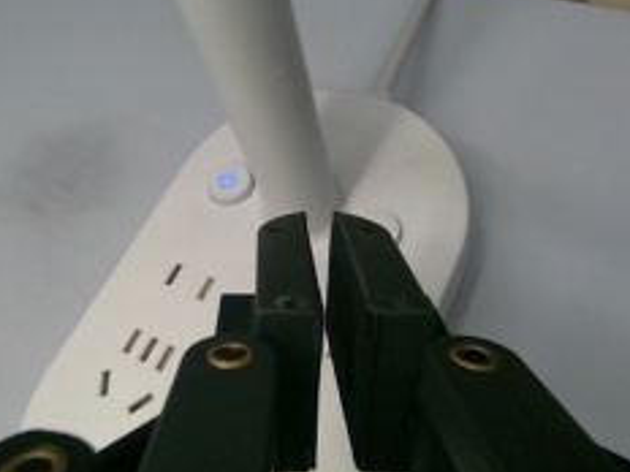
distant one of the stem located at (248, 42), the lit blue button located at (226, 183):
the lit blue button
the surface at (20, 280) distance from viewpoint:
22.7 cm
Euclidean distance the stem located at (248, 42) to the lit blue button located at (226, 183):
8.1 cm
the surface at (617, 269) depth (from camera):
19.6 cm
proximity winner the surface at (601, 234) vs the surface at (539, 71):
the surface at (601, 234)
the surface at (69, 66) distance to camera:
28.3 cm
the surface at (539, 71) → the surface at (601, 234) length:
7.3 cm
